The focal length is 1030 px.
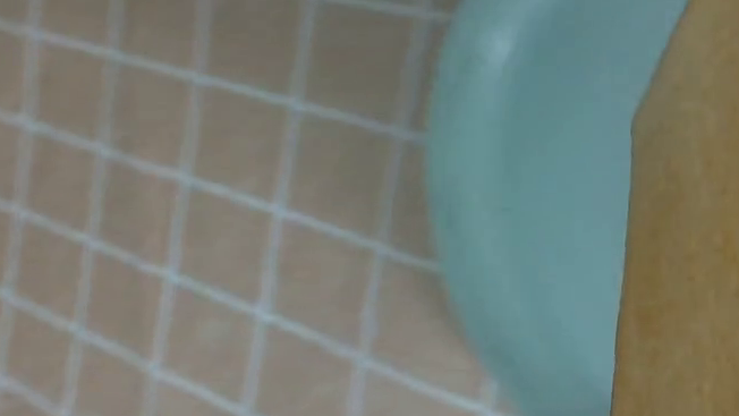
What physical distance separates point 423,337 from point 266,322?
0.070 m

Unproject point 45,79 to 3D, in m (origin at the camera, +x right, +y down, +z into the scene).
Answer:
(-0.141, -0.056, 0.461)

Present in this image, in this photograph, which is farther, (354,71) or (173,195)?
(173,195)

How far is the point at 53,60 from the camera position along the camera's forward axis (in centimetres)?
45.7

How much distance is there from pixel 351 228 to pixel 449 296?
0.046 metres

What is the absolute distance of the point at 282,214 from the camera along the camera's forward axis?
0.376 meters

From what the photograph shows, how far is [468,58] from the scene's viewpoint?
1.014ft

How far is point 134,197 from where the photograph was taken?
425 millimetres

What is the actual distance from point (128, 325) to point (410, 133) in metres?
0.158

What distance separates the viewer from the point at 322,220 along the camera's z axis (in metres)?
0.365

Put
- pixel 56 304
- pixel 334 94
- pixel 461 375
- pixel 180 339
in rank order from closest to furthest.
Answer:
1. pixel 461 375
2. pixel 334 94
3. pixel 180 339
4. pixel 56 304

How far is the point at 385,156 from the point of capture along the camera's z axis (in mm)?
348

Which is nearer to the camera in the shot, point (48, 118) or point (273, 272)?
point (273, 272)

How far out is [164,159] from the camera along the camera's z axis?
414mm

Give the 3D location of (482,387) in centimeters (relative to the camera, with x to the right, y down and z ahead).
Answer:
(3.6, 5.7, 32.2)

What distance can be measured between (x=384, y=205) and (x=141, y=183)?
0.403 feet

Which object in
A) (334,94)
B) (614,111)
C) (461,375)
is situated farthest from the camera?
(334,94)

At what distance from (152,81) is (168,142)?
2.6cm

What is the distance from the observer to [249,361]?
1.262 ft

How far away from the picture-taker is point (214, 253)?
1.302 ft

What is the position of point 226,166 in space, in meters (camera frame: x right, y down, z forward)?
(-0.054, -0.016, 0.394)

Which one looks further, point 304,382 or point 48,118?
point 48,118

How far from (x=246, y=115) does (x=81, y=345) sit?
134mm
